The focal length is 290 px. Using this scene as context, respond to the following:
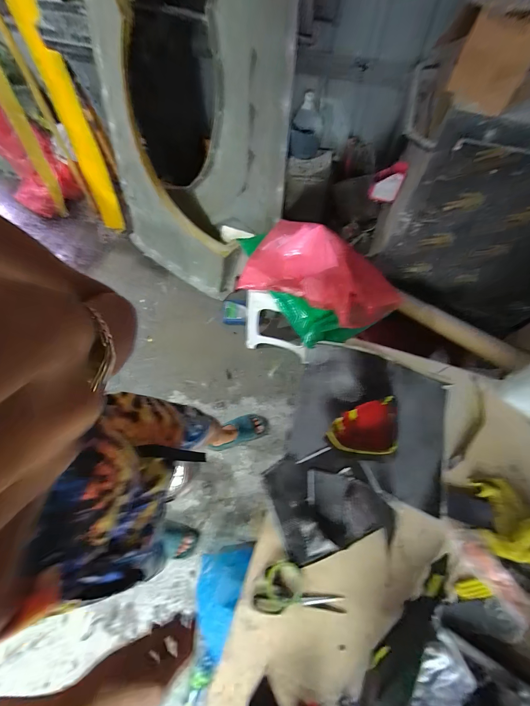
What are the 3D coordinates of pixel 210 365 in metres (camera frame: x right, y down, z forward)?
(-0.273, 0.062, 1.437)

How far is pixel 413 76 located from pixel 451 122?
0.555 metres

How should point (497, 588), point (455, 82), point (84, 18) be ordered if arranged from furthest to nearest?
point (84, 18) > point (455, 82) > point (497, 588)

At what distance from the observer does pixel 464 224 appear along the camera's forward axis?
103.0cm

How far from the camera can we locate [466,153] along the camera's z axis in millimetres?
844

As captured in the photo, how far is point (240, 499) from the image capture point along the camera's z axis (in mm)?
1180

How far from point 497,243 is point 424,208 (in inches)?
11.99

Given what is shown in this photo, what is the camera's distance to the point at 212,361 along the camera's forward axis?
4.743ft

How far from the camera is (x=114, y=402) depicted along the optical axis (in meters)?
0.544

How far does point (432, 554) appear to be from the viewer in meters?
0.754

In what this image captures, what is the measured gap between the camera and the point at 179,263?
1504mm

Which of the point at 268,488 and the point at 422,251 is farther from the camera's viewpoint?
the point at 422,251

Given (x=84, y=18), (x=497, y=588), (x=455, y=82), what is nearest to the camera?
(x=497, y=588)

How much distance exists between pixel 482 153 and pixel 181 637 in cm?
127.2

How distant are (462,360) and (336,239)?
79.3 cm

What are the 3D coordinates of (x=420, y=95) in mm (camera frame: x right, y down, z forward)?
(623, -1034, 1146)

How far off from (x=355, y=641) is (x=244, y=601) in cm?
28.4

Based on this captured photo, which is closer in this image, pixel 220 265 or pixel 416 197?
pixel 416 197

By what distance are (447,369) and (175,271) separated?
1.355 metres

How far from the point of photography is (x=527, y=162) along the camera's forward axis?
81.1 centimetres

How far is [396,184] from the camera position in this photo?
1.180 meters

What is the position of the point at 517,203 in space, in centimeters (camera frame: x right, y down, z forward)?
(80.5, -47.8, 91.3)

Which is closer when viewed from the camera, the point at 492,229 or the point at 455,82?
the point at 455,82
